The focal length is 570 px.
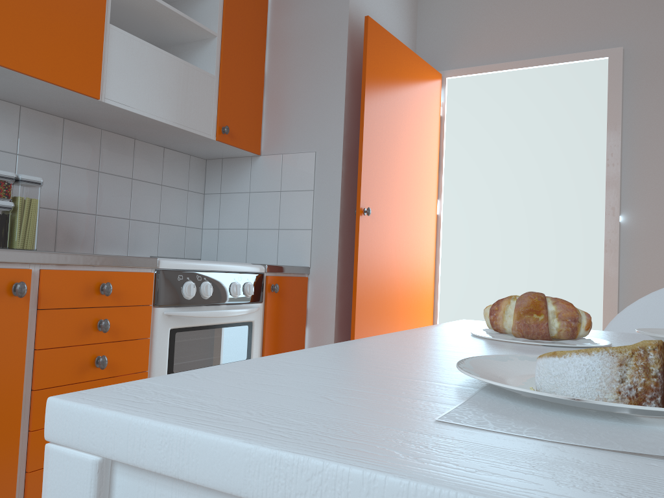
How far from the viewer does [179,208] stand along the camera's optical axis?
9.51ft

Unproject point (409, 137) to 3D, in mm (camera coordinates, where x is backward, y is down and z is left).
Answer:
(-3004, -551, -495)

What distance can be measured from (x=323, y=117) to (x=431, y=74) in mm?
866

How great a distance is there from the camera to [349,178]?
274 centimetres

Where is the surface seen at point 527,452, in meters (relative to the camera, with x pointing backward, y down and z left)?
(-0.25, 0.09, -0.09)

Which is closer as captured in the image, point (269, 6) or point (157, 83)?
point (157, 83)

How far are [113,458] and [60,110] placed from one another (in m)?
2.20

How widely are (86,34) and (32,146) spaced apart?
1.66 ft

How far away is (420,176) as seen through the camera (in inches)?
123

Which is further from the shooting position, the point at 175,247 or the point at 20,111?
the point at 175,247

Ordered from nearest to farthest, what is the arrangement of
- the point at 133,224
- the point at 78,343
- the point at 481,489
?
the point at 481,489 < the point at 78,343 < the point at 133,224

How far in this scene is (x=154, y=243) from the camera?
9.04 ft

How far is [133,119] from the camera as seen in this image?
7.51 feet

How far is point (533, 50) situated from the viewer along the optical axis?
3.16m

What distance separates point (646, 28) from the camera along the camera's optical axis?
9.51ft

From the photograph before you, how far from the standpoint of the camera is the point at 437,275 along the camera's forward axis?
331cm

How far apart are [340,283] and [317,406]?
93.2 inches

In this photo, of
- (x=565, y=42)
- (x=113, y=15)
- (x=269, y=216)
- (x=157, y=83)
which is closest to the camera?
(x=157, y=83)

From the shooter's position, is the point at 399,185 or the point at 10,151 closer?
the point at 10,151

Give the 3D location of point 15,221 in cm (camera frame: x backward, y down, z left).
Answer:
(-193, -7, 100)

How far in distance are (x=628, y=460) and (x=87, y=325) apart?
159 centimetres

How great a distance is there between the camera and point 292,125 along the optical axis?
2.82m

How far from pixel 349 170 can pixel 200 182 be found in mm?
826
